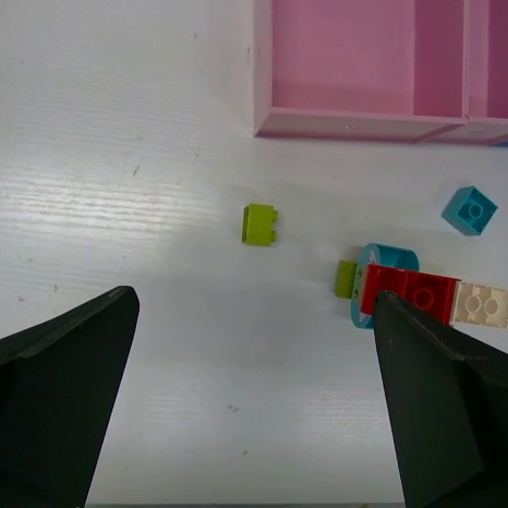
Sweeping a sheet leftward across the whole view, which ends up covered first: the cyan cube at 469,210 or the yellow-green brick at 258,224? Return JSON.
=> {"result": "the cyan cube"}
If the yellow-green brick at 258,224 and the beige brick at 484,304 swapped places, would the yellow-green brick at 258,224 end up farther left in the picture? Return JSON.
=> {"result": "no"}
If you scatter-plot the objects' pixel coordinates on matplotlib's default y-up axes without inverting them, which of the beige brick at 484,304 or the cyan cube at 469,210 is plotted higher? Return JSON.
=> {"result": "the beige brick"}
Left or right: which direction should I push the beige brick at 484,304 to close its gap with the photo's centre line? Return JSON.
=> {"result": "left"}
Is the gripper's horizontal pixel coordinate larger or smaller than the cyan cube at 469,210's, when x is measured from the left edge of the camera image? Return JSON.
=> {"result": "smaller"}
